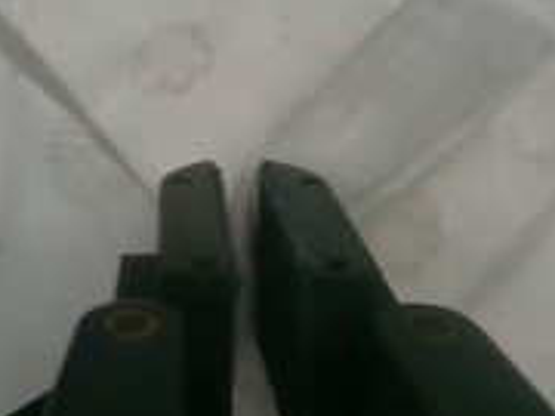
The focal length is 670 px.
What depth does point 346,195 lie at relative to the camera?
0.095 meters

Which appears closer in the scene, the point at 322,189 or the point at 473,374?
the point at 473,374

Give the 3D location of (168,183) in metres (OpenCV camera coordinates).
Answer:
(-0.016, -0.004, 0.098)

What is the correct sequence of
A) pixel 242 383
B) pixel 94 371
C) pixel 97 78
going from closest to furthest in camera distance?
pixel 94 371, pixel 242 383, pixel 97 78

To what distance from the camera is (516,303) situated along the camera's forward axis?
0.096 metres

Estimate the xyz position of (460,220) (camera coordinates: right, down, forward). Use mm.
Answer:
(24, 2, 95)

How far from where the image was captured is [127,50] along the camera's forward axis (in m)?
0.121

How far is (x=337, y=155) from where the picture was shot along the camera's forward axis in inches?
3.79

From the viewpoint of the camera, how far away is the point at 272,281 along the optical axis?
8.5 centimetres

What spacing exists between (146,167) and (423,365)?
7.0cm

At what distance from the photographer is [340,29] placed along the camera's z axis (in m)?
0.132

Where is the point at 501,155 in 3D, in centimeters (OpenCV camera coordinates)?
(3.0, -0.7, 9.8)

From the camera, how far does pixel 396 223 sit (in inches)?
3.72

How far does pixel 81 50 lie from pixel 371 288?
0.073m

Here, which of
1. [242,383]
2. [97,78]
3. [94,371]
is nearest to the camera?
[94,371]

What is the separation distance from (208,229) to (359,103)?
3.1 cm

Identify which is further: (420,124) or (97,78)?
(97,78)

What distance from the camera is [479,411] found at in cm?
6.0

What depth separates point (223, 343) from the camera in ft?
0.246

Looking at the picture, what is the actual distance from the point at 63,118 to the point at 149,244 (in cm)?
3.5

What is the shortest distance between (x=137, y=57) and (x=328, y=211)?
5.5 centimetres

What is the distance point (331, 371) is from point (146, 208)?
0.184ft
